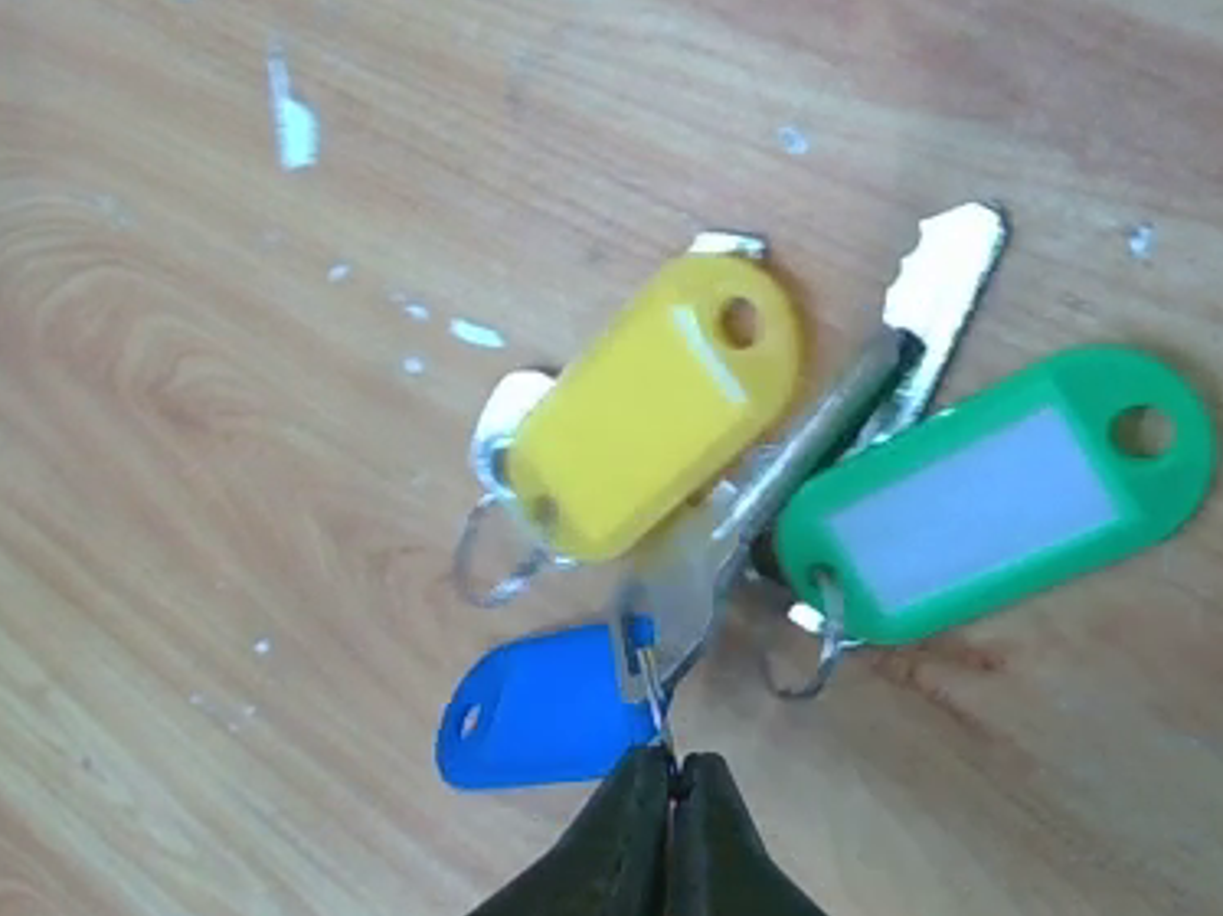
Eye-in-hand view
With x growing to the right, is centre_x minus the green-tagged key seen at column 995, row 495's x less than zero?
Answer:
Yes
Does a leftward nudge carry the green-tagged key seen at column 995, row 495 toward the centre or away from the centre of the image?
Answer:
Toward the centre
